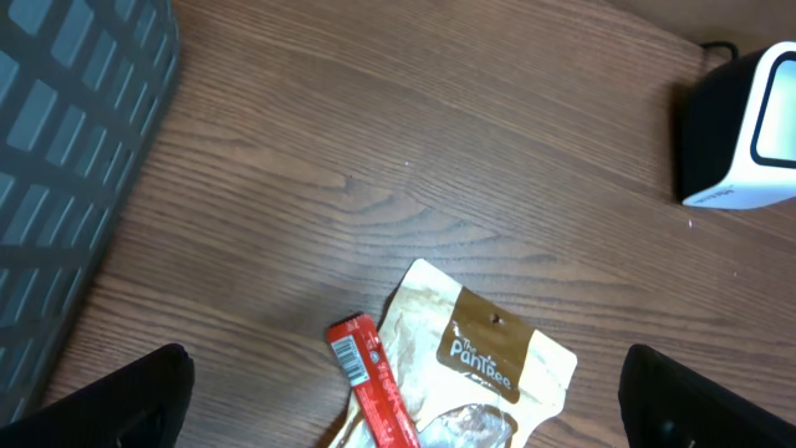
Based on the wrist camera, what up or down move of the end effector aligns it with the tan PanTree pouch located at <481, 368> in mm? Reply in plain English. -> Moving 145 millimetres down aligns it.
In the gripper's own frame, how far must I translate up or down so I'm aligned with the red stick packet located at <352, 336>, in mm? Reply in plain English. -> Shift 122 millimetres down.
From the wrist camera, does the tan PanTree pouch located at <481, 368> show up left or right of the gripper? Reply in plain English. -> Confirmed: right.
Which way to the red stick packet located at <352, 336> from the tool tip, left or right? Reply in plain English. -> Going by the photo, left.
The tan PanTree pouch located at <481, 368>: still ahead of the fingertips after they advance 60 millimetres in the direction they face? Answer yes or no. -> yes
